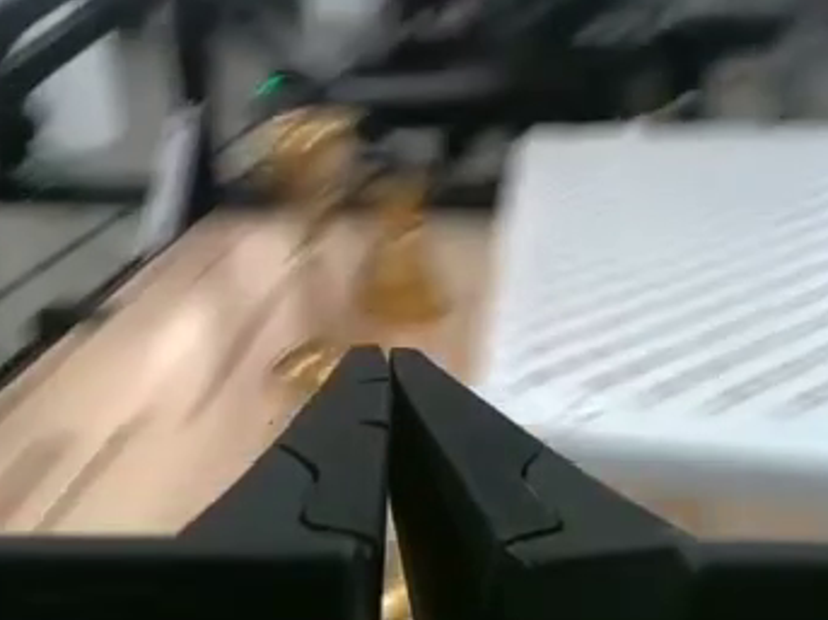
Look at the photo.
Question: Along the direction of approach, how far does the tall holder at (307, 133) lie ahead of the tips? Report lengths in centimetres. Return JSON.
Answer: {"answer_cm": 33.5}

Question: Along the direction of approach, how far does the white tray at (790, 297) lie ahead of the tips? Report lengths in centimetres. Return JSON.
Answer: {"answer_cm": 12.3}

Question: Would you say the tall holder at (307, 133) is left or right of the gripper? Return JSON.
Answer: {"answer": "left"}

